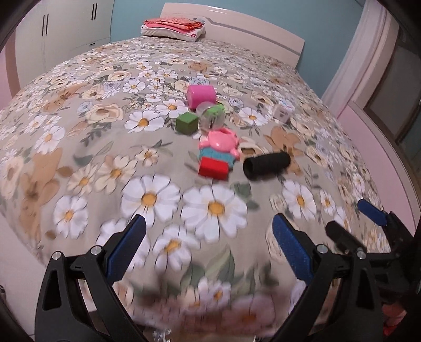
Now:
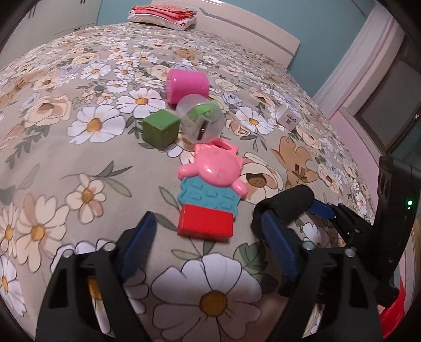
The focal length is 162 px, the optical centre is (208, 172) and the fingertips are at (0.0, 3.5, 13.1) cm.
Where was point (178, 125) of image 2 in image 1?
[197, 121]
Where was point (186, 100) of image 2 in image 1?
[202, 106]
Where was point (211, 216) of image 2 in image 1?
[216, 163]
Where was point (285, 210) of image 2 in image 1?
[261, 163]
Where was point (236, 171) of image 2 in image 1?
[232, 144]
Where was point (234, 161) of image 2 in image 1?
[232, 139]
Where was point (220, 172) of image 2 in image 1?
[222, 144]
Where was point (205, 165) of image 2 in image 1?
[214, 141]
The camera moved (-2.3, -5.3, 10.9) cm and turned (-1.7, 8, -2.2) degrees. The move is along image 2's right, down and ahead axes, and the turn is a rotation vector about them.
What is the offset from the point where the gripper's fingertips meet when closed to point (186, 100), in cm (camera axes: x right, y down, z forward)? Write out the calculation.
Same point in image 1: (202, 106)
Lens distortion: small
Without the rotation = (202, 106) rotated by (1.7, -8, 2.2) degrees = (182, 99)
Parallax in x = 182 − 186 = -4 px, too small to triangulate
Estimated depth ≈ 17.7 cm
Right of the camera ≈ -2.6 cm
Down from the camera ≈ -8.5 cm
From the fingertips = (right, down, depth) − fingertips = (-2.6, -8.5, 17.7) − (0.0, 3.5, 13.1) = (-2.6, -12.0, 4.6) cm
Between the fingers? no
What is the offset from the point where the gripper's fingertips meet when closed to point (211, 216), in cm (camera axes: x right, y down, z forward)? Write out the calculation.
Same point in image 1: (216, 163)
Lens distortion: small
Without the rotation = (216, 163) rotated by (1.7, -8, 2.2) degrees = (194, 158)
Parallax in y = 158 − 216 = -58 px
Pixels from centre = 158 − 172 = -14 px
Depth = (focal length × move down − pixels from centre × move ahead) / parallax = (162 × (-5.3) − (-14) × 10.9) / (-58) = (-858.6 − (-152.6)) / (-58) = -706 / (-58) = 12.2 cm
Right of the camera = (x − centre x) × depth / focal length = (211 − 208) × 12.2 / 162 = 0.2 cm
Down from the camera = (y − centre y) × depth / focal length = (216 − 172) × 12.2 / 162 = 3.3 cm
From the fingertips = (right, down, depth) − fingertips = (0.2, 3.3, 12.2) − (0.0, 3.5, 13.1) = (0.2, -0.2, -0.9) cm
Between the fingers? yes
